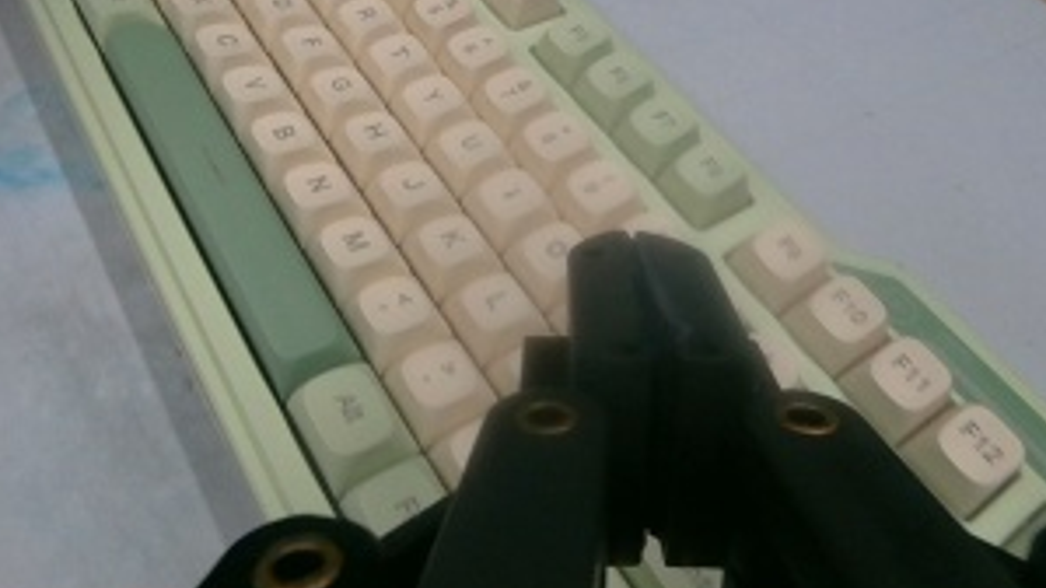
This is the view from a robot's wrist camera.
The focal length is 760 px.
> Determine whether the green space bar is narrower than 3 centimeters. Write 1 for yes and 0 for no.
1
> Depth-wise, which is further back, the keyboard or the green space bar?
That would be the keyboard.
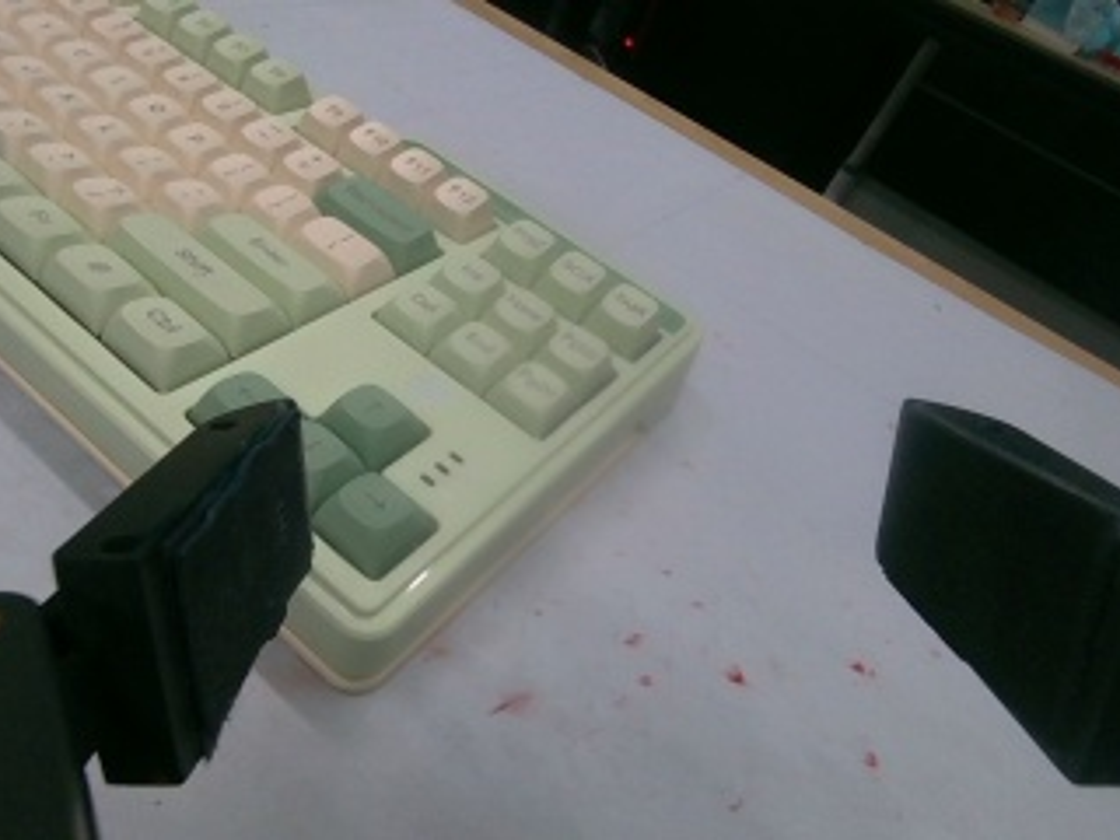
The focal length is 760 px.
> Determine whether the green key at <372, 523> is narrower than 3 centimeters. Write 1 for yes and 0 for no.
1
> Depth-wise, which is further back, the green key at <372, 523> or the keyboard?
That would be the keyboard.
